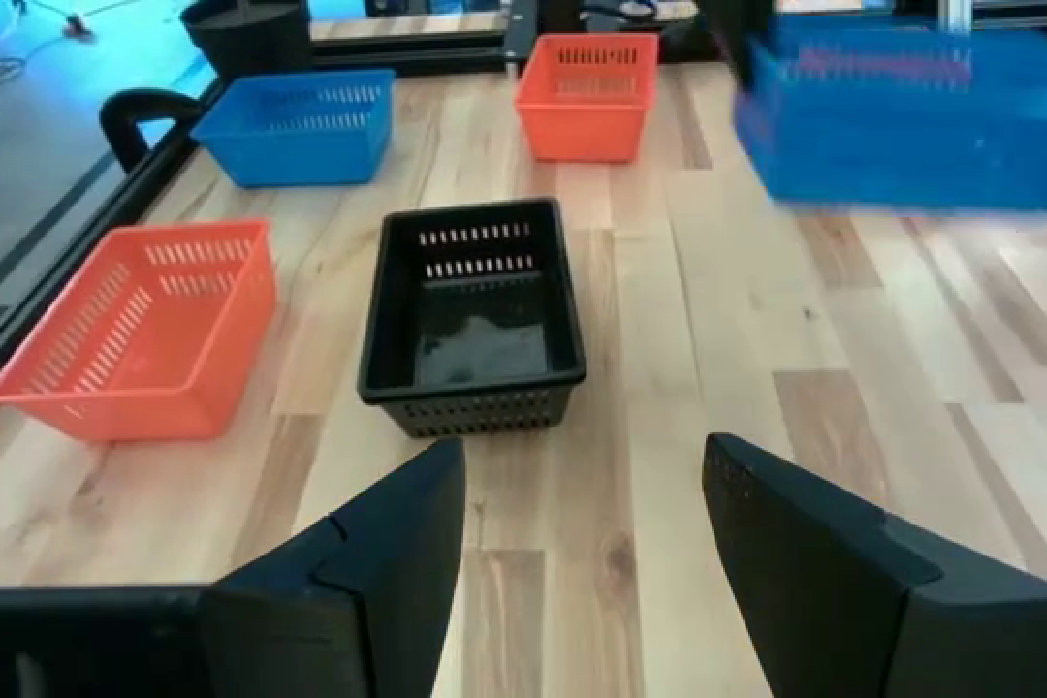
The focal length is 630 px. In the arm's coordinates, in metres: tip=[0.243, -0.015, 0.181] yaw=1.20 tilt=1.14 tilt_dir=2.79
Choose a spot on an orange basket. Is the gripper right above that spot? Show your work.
Orange basket: pixel (128, 365)
Spot straight below the gripper: below the image
Offset right in the image ≈ -0.279 m
Offset up in the image ≈ 0.220 m
Image right, in the arm's axes = (cos(yaw), sin(yaw)) = (cos(1.20), sin(1.20)) = (0.362, 0.932)
Image up, in the arm's axes = (-sin(yaw), cos(yaw)) = (-0.932, 0.362)
Move = offset right · image right + offset up · image up = -0.279 · (0.362, 0.932) + 0.220 · (-0.932, 0.362) = (-0.306, -0.180) m
Goal = tip + move = (0.243, -0.015) + (-0.306, -0.180) = (-0.063, -0.195) m
Length of the move = √((-0.306)² + (-0.180)²) = 0.355 m
Lined up (within 0.02 m)? 0.355 ≥ 0.02, so no
